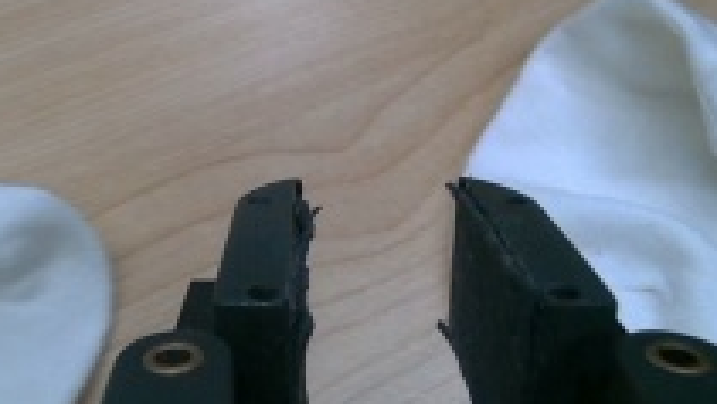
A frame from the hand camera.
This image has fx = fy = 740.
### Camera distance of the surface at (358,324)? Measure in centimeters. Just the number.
15

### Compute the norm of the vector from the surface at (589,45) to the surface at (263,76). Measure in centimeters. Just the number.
8

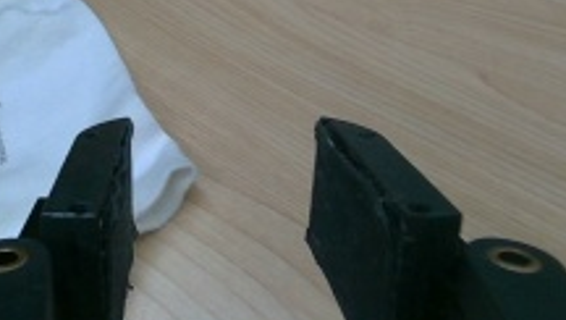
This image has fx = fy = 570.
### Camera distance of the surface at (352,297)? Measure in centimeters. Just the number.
9

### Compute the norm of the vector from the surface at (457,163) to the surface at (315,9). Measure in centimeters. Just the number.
9

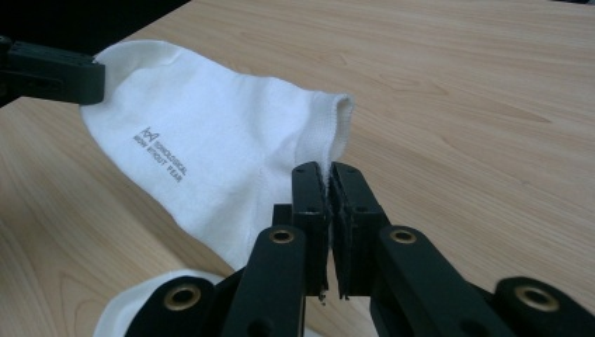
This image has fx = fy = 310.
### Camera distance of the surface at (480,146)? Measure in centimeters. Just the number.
21

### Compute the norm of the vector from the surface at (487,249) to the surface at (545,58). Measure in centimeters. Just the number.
19

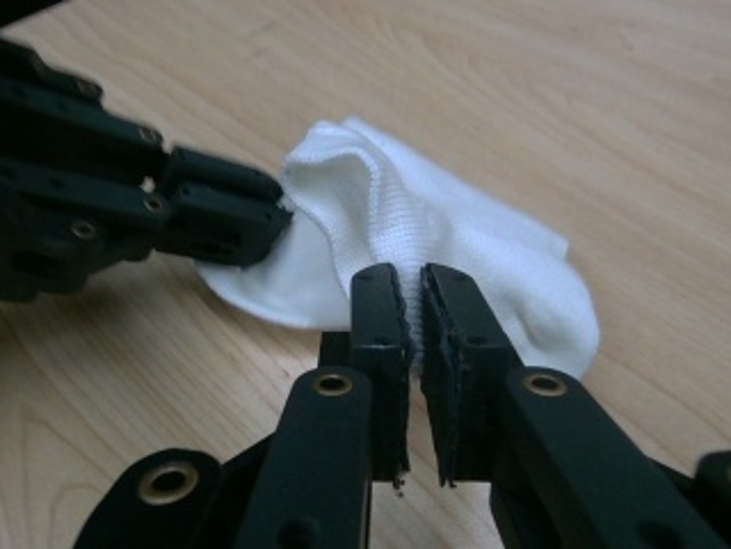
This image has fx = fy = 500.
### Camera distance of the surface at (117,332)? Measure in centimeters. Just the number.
16

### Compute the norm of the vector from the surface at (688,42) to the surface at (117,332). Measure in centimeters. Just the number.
27

